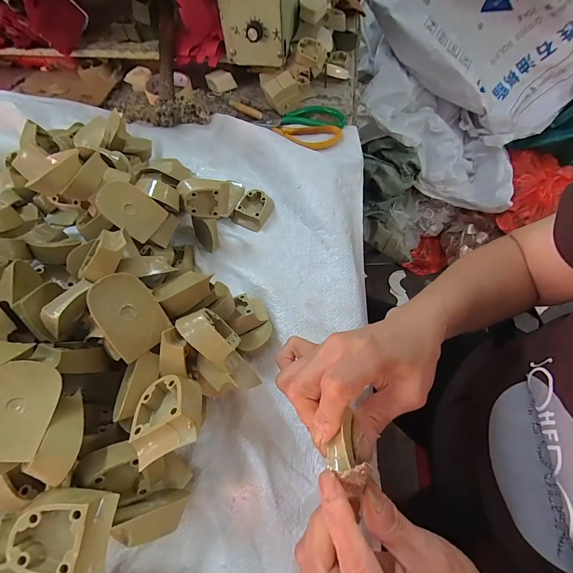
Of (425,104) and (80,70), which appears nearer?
(80,70)

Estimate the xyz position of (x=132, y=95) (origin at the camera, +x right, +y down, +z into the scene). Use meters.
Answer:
(-0.294, -0.364, 0.588)

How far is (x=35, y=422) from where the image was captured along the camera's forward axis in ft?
0.638

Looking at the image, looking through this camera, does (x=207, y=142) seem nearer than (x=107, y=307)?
No

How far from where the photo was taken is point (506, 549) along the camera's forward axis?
0.270 metres

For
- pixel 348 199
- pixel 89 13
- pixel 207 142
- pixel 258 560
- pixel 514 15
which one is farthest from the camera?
pixel 514 15

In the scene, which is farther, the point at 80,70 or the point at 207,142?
the point at 80,70

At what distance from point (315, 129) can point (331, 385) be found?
0.447 metres

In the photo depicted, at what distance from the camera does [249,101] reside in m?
0.556

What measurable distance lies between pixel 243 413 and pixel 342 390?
0.137 m

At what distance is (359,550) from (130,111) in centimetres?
63.4

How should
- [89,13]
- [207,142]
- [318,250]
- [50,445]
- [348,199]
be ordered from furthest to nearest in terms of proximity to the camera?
[89,13] → [207,142] → [348,199] → [318,250] → [50,445]

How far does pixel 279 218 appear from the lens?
0.409 meters

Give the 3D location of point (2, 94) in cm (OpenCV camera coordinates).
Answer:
(-45.6, -30.9, 49.4)

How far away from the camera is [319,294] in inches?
13.58

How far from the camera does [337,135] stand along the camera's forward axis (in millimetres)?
483

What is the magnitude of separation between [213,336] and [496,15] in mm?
1311

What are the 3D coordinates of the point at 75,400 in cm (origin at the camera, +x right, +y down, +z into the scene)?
(-15.0, 8.1, 22.0)

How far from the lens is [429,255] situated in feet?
3.815

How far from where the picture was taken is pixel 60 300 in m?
0.226

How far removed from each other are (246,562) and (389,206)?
38.39 inches

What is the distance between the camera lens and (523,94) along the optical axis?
1.011m

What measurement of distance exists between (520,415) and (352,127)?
0.448 metres
